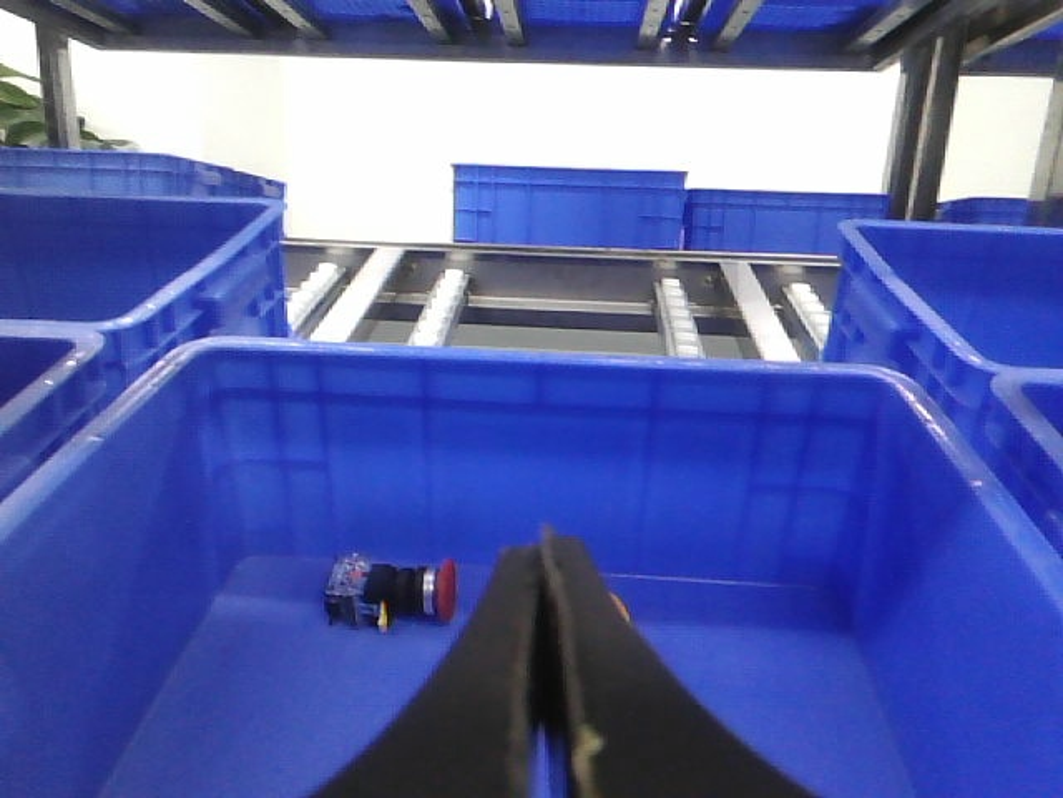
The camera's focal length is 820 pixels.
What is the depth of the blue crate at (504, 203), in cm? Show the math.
Physical size ≈ 41.4 cm
Edges: (456, 203), (682, 211)
Apparent size = √((682 − 456)² + (211 − 203)²) = 226 px
Depth = focal length × physical size ÷ apparent size = 820 × 41.4 ÷ 226 = 150.2 cm
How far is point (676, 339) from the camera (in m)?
0.969
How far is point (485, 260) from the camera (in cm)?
115.3
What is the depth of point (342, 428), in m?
0.511
